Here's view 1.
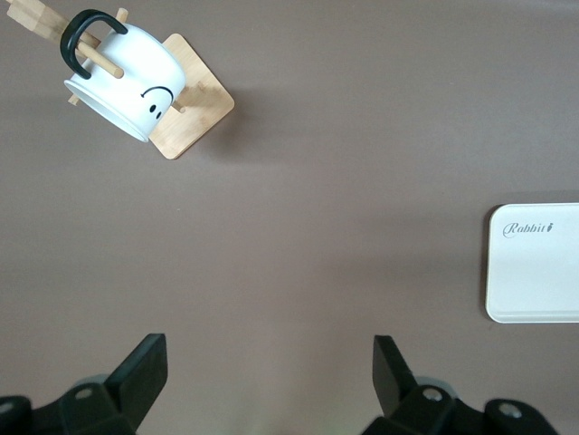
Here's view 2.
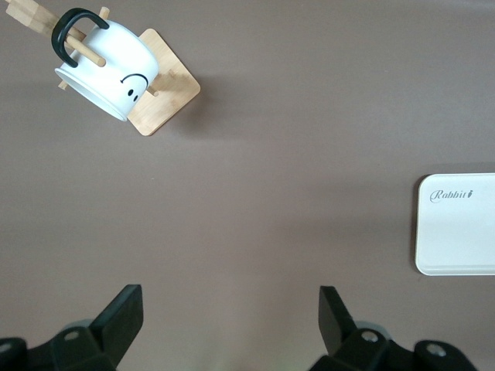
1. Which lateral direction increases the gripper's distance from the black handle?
right
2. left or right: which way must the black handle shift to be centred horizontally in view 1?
right
